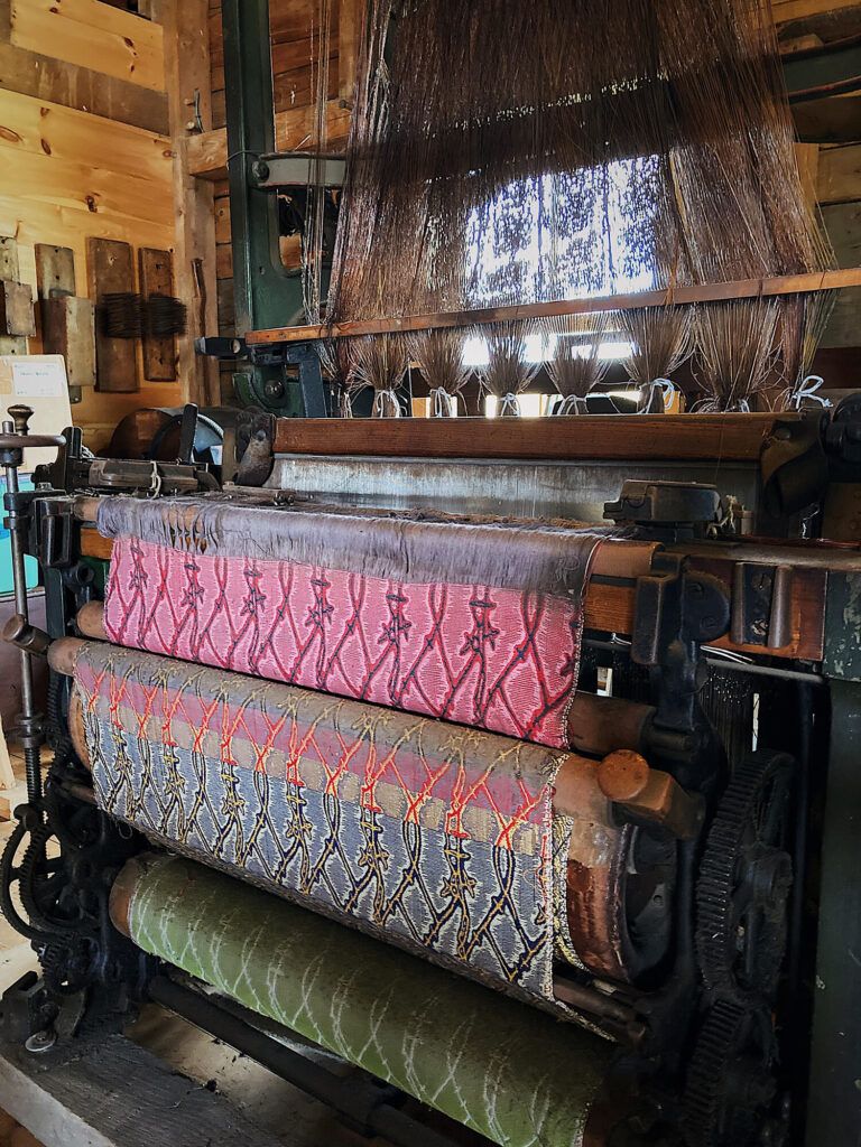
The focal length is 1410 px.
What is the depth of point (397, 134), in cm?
258.7
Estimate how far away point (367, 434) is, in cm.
237.8
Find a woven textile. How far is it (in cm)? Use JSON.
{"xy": [359, 606], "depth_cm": 198.4}
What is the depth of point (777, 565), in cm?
166.2
